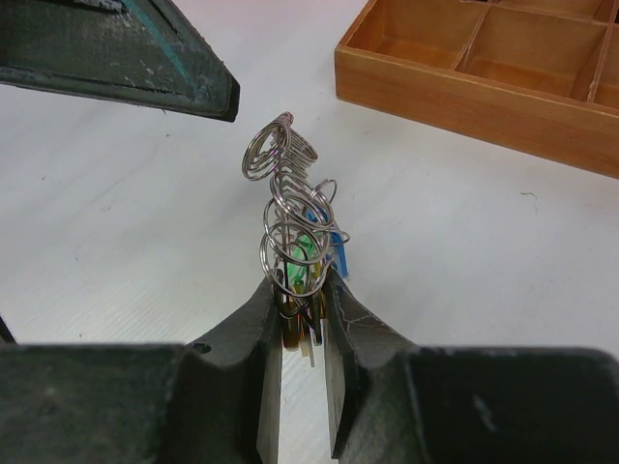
Give the depth of the wooden tray at pixel column 455, row 92 relative to the camera. Tell me briefly.

Somewhere near 26.0 cm.

Give the depth of the spot at pixel column 108, row 317 relative to the camera. Tell me briefly.

Somewhere near 24.5 cm.

Give the depth of the spot at pixel column 244, row 65 relative to the camera. Tell me briefly.

Somewhere near 35.2 cm.

